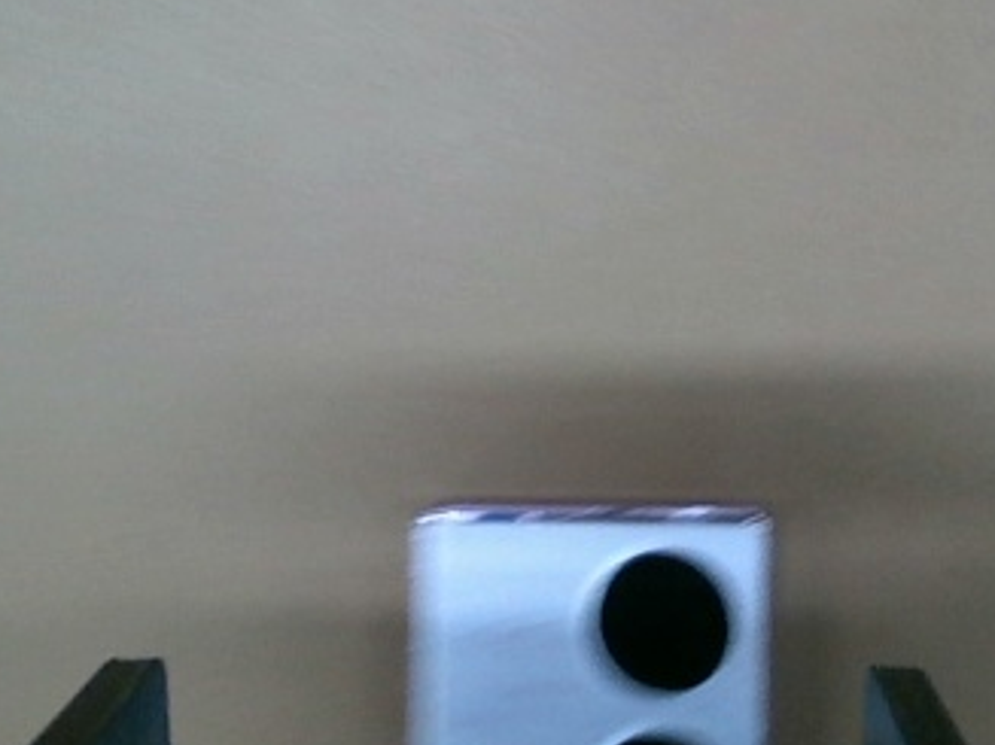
### How do I get my jaws over to the squarish lilac-white phone at (591, 703)? Need all three directions.
right: 1.0 cm; down: 3.7 cm; forward: 7.1 cm

